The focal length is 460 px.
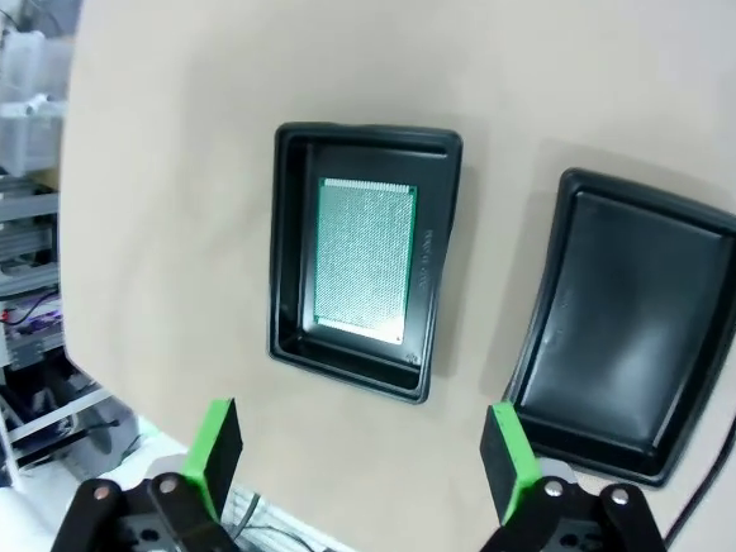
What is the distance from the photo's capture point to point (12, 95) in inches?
48.59

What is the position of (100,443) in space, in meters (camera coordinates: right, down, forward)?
(-1.650, 1.035, 2.330)

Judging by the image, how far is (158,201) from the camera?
17.06 inches

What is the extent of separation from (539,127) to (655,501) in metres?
0.30

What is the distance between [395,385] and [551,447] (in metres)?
0.12

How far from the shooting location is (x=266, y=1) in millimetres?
335

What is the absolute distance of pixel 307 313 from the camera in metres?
0.38

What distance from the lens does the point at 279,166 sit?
0.33 m

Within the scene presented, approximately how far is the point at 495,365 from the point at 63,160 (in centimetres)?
58.9

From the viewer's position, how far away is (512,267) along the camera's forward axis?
0.30 metres

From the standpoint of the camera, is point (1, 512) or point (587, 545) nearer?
point (587, 545)

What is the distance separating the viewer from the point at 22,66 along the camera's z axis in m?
1.21

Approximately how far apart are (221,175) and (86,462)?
3.16 meters

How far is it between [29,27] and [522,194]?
10.469 feet

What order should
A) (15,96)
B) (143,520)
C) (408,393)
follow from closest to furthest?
(143,520) < (408,393) < (15,96)

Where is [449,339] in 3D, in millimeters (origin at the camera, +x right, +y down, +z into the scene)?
(60, 47, 329)

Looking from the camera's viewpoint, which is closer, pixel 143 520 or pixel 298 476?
pixel 143 520

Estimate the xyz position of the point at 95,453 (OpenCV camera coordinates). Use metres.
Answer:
(-1.783, 1.164, 2.438)

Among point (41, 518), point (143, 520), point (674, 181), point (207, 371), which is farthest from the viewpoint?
point (41, 518)

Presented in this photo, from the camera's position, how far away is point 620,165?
254mm

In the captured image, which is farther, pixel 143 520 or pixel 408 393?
pixel 408 393

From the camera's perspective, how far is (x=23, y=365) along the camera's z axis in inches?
52.23

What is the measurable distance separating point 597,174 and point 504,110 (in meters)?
0.08
